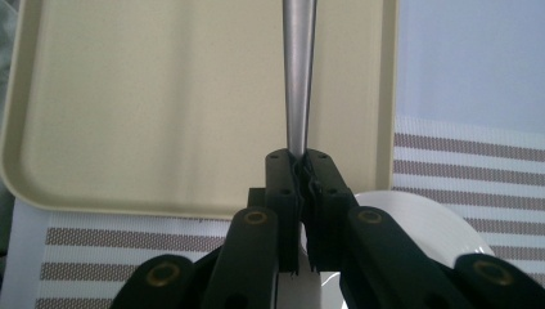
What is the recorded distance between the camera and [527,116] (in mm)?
263

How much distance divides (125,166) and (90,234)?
5.1 cm

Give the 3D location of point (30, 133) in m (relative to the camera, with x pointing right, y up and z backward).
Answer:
(-0.160, 0.014, -0.183)

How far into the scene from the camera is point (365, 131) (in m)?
0.229

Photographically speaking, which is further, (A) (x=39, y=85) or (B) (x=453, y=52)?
(B) (x=453, y=52)

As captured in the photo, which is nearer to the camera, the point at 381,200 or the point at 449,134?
the point at 381,200

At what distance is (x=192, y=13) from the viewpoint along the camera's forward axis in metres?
0.210

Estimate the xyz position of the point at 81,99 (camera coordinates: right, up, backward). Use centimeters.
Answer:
(-13.2, 3.8, -19.2)

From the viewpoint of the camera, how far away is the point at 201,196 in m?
0.201

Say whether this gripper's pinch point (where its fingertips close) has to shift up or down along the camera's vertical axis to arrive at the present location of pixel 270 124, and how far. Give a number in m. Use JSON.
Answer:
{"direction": "up", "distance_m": 0.030}

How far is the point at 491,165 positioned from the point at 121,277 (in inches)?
12.52

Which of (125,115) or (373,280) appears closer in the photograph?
(373,280)

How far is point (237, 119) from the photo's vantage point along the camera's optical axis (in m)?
0.211

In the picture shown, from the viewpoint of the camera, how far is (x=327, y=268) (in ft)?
0.252

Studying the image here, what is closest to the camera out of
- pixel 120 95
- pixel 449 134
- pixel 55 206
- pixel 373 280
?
pixel 373 280

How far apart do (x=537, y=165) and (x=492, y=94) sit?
80mm

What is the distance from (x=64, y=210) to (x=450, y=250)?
0.883ft

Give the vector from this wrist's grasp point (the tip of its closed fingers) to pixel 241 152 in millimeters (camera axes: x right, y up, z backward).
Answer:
(-32, 8, -97)

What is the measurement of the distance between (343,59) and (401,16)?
2.89 inches

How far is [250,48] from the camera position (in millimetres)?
217

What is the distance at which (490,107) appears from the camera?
10.10 inches

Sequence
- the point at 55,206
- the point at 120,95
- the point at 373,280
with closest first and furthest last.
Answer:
the point at 373,280 → the point at 55,206 → the point at 120,95

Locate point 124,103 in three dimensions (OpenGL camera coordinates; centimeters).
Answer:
(-10.5, 3.6, -19.7)

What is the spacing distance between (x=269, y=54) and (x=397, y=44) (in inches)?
4.17

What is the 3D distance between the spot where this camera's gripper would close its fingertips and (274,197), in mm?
39

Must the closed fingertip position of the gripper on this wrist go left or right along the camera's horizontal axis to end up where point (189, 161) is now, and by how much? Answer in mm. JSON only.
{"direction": "left", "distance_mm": 68}

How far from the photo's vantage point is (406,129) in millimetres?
240
